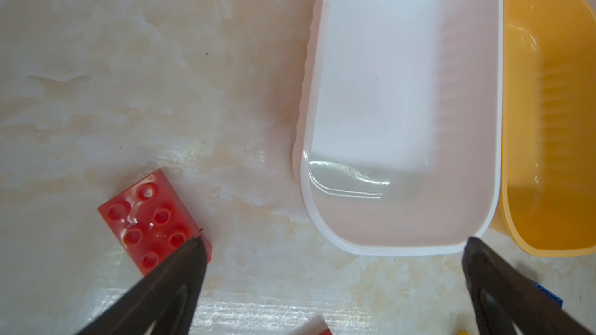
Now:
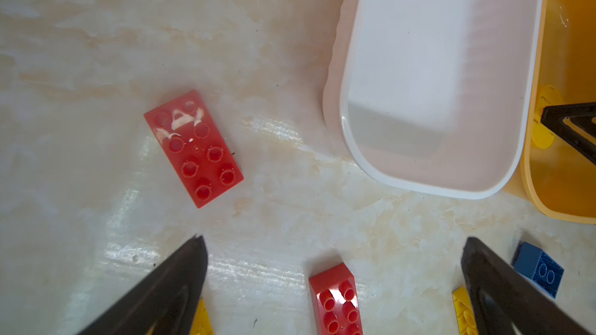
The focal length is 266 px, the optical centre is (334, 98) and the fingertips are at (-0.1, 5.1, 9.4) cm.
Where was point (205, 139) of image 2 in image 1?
[165, 226]
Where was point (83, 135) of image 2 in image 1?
[34, 236]
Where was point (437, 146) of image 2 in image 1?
[418, 191]
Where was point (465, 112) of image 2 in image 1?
[443, 150]
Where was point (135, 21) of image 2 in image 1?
[89, 107]
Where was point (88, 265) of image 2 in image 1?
out of view
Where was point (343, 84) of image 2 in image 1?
[305, 145]
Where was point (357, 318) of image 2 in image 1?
out of view
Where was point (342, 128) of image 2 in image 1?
[304, 196]
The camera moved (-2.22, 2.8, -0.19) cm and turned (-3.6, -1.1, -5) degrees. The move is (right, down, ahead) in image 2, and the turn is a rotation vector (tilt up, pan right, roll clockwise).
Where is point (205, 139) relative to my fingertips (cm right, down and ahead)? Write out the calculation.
In image 1: (165, 226)
Lens distortion: small, but non-square pixels can throw off triangulation
Estimated depth: about 17.1 cm
Right of the camera = (x - centre x) * depth / focal length = (205 - 334) * 17.1 / 266 = -8.3 cm
Down from the camera = (y - centre y) * depth / focal length = (139 - 98) * 17.1 / 266 = 2.6 cm
From the fingertips = (right, down, depth) - fingertips = (-8.3, 2.6, 17.1) - (-0.1, 5.1, 9.4) = (-8.2, -2.5, 7.7) cm
Is that point where the fingertips would close? no
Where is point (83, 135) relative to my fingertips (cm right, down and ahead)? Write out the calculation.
In image 1: (34, 236)
Lens distortion: small, but non-square pixels can throw off triangulation
Estimated depth: about 16.2 cm
Right of the camera: about -15.3 cm
Down from the camera: about 2.1 cm
From the fingertips = (right, down, depth) - fingertips = (-15.3, 2.1, 16.2) - (-0.1, 5.1, 9.4) = (-15.2, -3.0, 6.8) cm
Is that point where the fingertips would close? no
